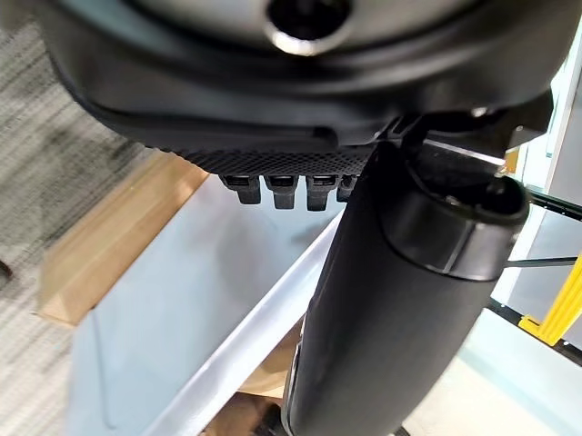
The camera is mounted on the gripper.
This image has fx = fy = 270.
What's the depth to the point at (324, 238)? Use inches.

8.2 inches

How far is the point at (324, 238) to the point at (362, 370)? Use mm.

145 millimetres

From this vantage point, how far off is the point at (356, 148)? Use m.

0.073 metres

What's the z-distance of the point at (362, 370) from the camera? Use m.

0.066 metres

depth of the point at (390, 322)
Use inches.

2.3 inches

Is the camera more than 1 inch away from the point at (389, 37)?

Yep

